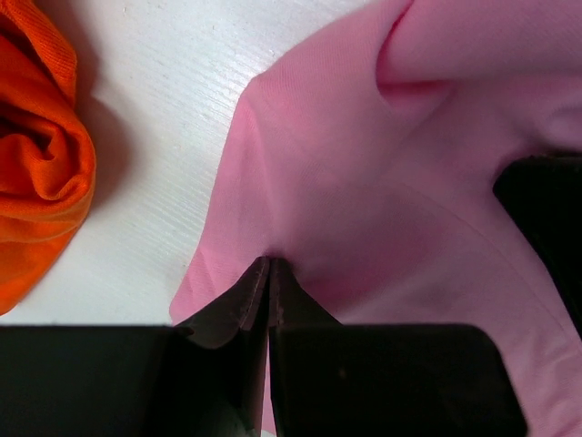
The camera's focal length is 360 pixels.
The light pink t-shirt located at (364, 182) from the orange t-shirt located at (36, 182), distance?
3.9 inches.
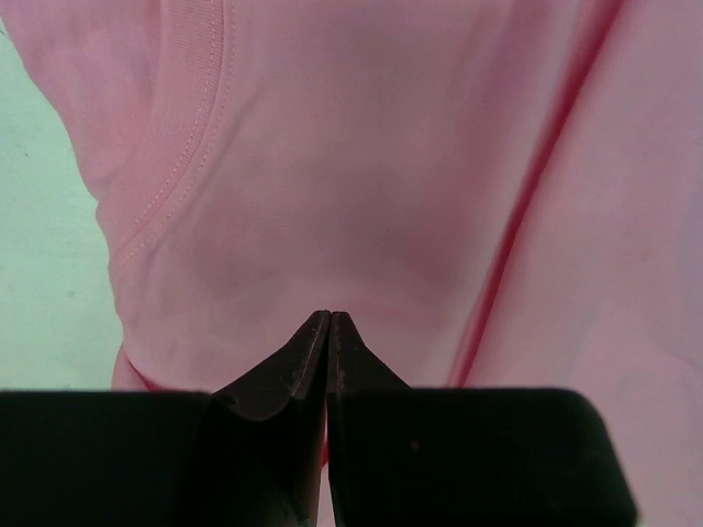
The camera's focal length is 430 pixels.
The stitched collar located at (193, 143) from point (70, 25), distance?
2.0 inches.
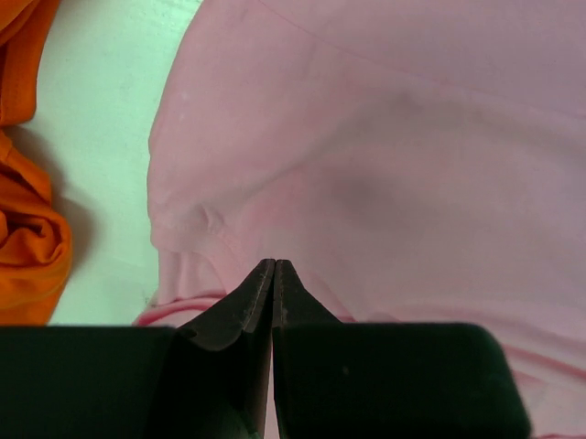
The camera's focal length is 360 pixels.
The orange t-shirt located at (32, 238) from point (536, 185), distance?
10.8 inches.
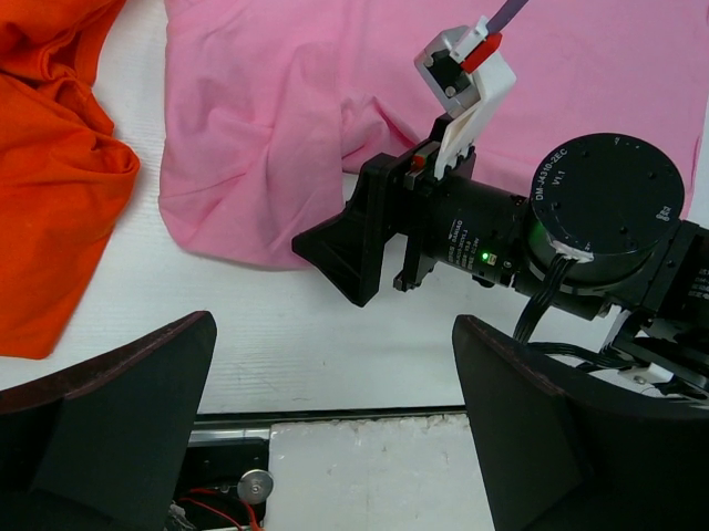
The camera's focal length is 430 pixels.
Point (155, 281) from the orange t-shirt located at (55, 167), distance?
4.1 inches.
